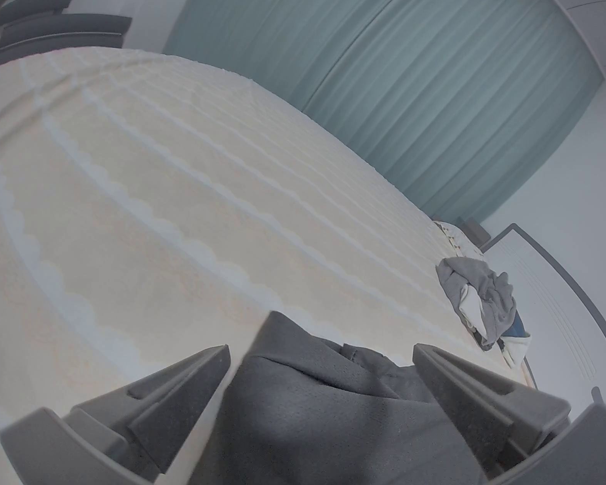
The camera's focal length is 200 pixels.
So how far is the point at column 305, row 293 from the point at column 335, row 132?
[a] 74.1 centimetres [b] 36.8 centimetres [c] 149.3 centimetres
[c] 149.3 centimetres
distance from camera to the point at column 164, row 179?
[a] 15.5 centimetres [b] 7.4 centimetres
[a] 15.5 centimetres
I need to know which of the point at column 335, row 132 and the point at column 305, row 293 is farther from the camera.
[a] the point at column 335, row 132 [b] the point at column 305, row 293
[a] the point at column 335, row 132
